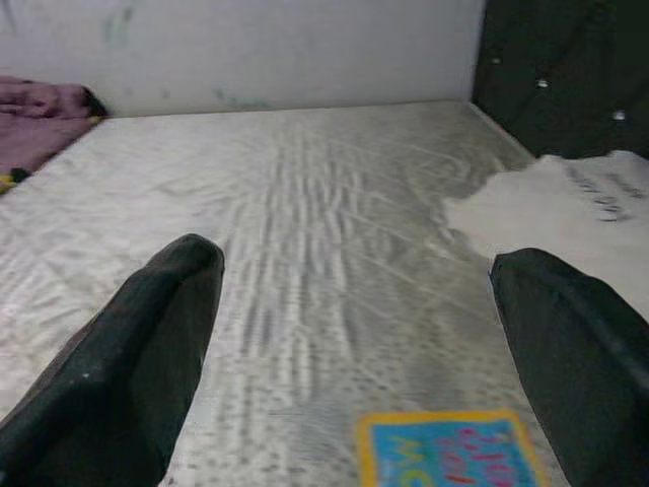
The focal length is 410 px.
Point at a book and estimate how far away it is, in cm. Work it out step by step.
Position in the image: (446, 450)
Edges: (358, 448), (533, 448)
Apparent size = 533 - 358 = 175 px
Actual size: about 19.2 cm
Depth = focal length * actual size / apparent size = 410 * 19.2 / 175 = 45.0 cm
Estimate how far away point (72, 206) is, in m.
0.93
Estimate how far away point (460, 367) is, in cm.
53.9
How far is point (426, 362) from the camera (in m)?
0.55
